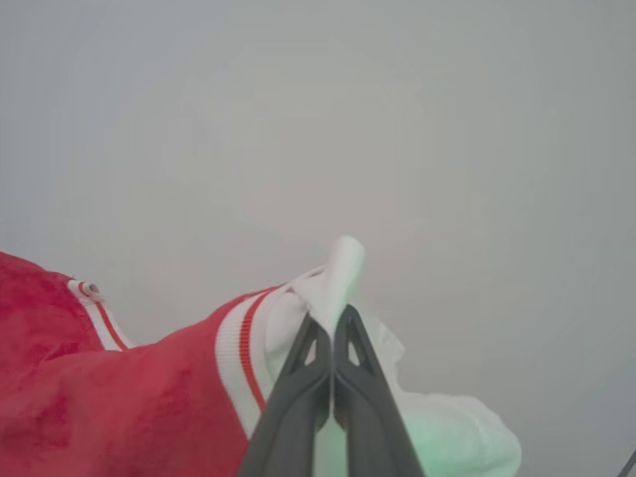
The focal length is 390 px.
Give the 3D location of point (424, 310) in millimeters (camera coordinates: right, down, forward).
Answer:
(131, 88, 466)

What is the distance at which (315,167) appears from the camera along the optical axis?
0.42 metres

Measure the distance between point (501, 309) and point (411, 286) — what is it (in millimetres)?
105

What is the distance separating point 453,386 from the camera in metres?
0.49

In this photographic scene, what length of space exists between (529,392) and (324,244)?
0.31m

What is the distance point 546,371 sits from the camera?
1.457 ft

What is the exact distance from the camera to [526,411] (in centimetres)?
47.1

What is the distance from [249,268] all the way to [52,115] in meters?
0.31

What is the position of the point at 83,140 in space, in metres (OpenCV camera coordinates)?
(-0.297, -0.125, 0.498)

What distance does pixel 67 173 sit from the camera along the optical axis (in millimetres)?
514

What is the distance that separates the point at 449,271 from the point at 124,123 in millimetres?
427

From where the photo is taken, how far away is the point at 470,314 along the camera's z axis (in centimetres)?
45.1

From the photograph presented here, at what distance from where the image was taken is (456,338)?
468 mm

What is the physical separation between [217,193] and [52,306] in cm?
23.3

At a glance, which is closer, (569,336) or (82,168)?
(569,336)

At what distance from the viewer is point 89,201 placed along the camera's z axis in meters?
0.51

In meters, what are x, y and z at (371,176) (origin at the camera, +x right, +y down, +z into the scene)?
(0.058, -0.066, 0.416)

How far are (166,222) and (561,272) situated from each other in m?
0.46

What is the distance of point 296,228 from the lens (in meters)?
0.46
